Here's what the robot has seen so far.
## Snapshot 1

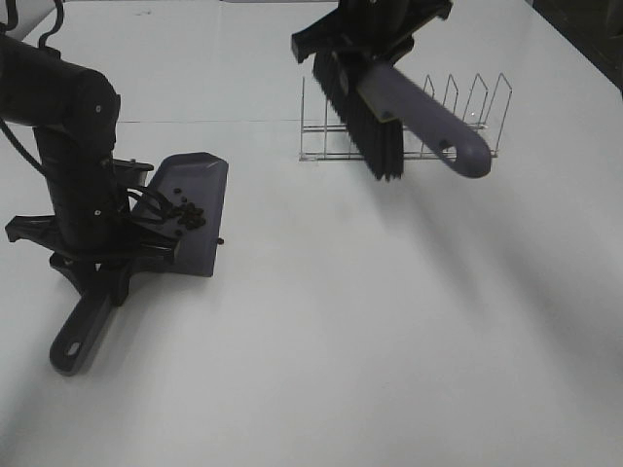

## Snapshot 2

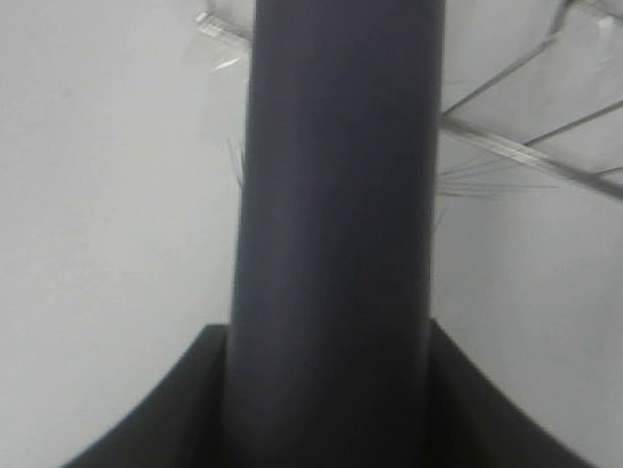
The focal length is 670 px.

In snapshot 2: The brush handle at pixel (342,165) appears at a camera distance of 0.090 metres.
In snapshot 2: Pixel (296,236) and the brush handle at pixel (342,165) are 0.011 metres apart.
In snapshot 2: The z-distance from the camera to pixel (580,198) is 0.313 metres.
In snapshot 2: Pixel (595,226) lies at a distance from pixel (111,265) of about 0.219 metres.
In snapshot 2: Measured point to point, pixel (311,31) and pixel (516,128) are 0.239 metres apart.
